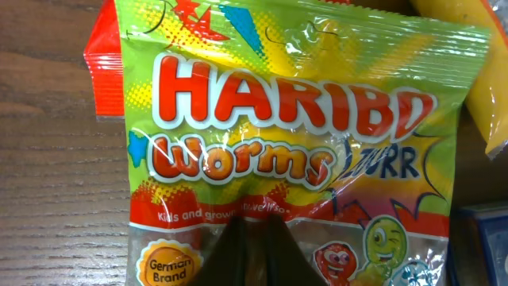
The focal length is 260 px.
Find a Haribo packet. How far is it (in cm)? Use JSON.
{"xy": [295, 96], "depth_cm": 8.5}
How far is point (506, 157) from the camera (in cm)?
12.7
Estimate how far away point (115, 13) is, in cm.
8.9
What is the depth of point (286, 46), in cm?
8.9
